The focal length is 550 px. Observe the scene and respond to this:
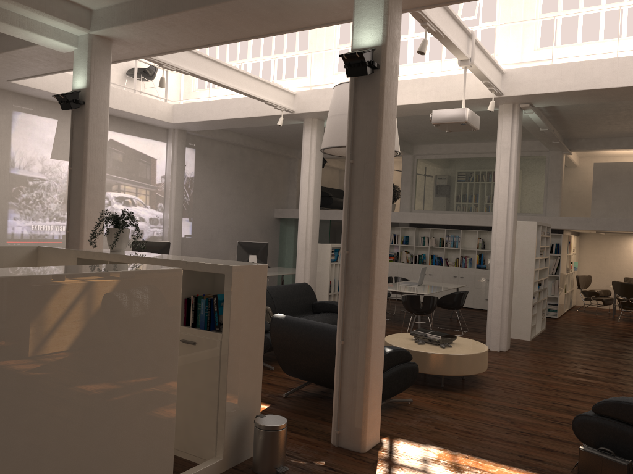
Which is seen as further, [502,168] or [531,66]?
[502,168]

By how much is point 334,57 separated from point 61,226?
25.9 feet

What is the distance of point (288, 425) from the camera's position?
6.34m

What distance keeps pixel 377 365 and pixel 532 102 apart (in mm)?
7406

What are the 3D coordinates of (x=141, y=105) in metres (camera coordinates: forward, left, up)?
(14.09, 4.49, 3.38)

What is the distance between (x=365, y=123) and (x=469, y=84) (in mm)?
5947

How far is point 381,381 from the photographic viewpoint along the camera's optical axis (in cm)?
591

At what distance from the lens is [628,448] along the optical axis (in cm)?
510

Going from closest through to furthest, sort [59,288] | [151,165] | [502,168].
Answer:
1. [59,288]
2. [502,168]
3. [151,165]

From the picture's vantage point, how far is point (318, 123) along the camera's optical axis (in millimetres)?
13525

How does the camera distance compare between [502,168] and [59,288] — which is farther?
[502,168]

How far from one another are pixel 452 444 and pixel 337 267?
8767 millimetres

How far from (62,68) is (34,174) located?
12.1 ft

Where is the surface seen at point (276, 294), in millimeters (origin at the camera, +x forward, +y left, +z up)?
(10577, 781, -1115)

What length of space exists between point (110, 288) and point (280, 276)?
17.3 m

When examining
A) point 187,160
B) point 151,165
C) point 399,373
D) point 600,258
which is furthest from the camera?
point 600,258

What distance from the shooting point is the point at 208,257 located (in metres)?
17.8

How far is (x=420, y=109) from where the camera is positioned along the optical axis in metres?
11.9

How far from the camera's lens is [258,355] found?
5430 mm

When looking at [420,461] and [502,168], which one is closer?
[420,461]

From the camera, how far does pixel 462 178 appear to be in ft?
59.5

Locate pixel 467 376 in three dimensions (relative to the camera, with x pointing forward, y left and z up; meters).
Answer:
(8.94, -2.45, -2.28)

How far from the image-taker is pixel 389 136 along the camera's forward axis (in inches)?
227
